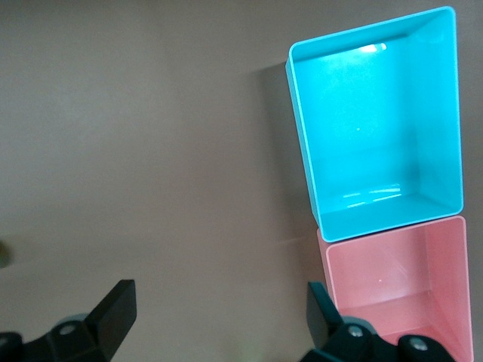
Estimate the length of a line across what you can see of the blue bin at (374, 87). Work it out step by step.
Real size ≈ 32.2 cm
Edges: (367, 25), (404, 225)
Size in the image = √((404 - 367)² + (225 - 25)²) = 203 px
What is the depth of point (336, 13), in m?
0.499
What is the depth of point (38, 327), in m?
0.631
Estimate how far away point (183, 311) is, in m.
0.630
